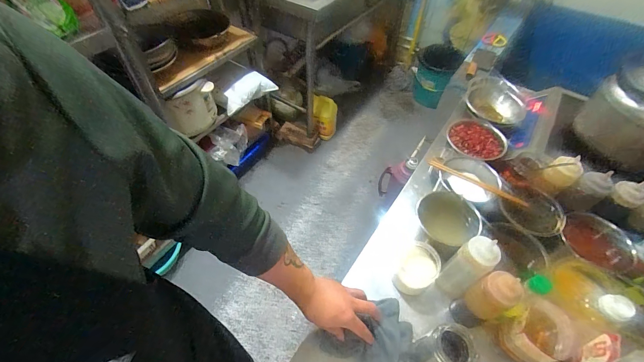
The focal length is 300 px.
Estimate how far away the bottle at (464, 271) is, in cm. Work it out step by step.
Edges: (439, 288), (497, 242)
Real size ≈ 14.2 cm
Size in the image = √((497 - 439)² + (288 - 242)²) = 74 px
Depth = focal length · real size / size in the image = 300 · 14.2 / 74 = 57.6 cm
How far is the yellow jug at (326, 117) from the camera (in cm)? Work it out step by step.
Edges: (325, 96), (323, 140)
Real size ≈ 28.0 cm
Size in the image = √((325 - 323)² + (140 - 96)²) = 44 px
Depth = focal length · real size / size in the image = 300 · 28.0 / 44 = 190.9 cm
